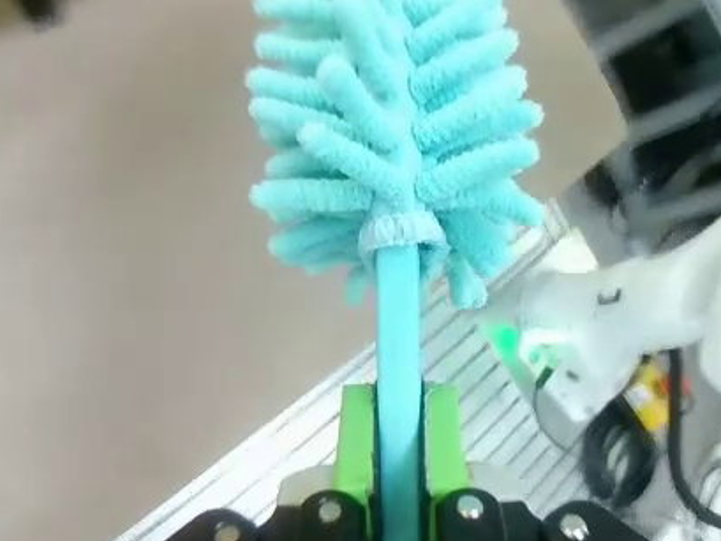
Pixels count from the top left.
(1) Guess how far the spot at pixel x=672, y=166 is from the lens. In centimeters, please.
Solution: 189 cm
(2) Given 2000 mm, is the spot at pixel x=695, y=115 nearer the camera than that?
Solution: Yes
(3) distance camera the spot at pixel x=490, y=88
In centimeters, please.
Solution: 14 cm
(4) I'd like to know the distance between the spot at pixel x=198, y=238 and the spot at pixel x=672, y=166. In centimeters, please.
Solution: 180 cm
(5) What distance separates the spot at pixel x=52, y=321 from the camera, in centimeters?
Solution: 47 cm
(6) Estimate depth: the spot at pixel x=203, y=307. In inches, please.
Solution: 21 in
